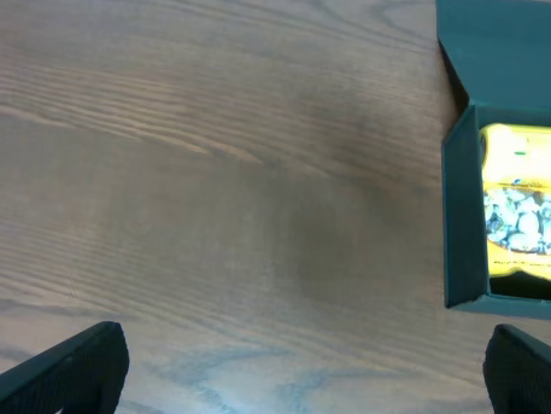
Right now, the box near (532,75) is 44.7 cm from the gripper tips.
